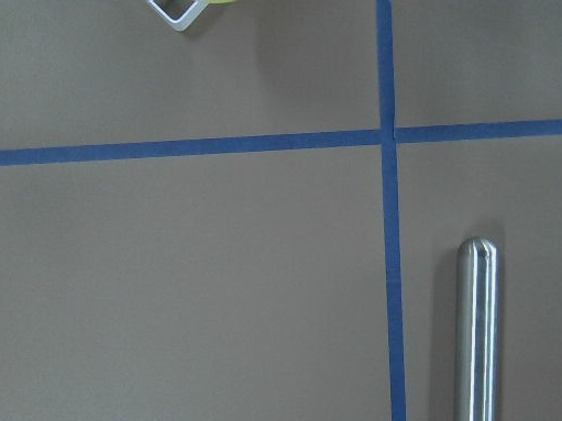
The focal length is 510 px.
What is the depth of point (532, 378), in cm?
34.4
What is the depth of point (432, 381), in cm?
34.3
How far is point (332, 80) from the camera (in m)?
0.326
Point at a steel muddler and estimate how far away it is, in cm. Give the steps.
Position in the image: (474, 386)
Edge pixels: (455, 382), (498, 383)
Size in pixels = sqrt((498 - 455)^2 + (383 - 382)^2) = 43 px
Actual size ≈ 2.9 cm
Depth = focal length * actual size / size in pixels = 510 * 2.9 / 43 = 34.4 cm
